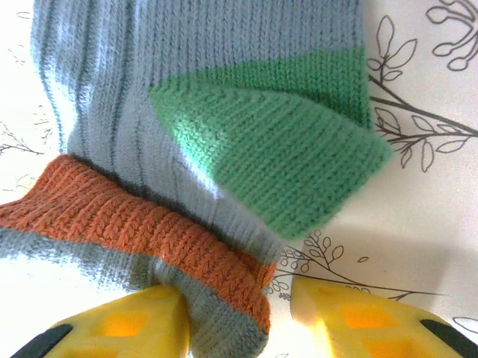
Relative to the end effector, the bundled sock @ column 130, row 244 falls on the left.
